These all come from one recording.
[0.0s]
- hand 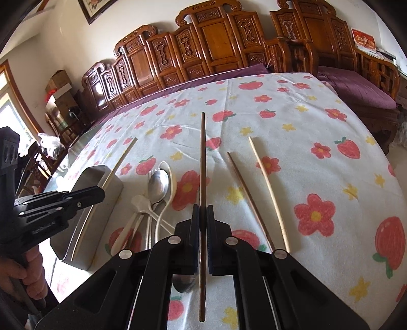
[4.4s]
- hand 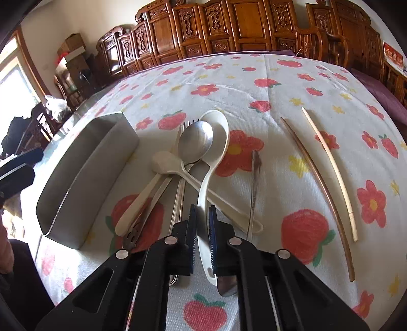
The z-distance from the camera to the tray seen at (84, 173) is 14.4 centimetres.
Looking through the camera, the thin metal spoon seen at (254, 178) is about 14.6 centimetres away.
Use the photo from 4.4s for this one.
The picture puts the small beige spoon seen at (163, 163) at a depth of 17.2 centimetres.
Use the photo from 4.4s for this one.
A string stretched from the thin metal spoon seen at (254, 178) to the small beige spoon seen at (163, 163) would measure 10.0 centimetres.
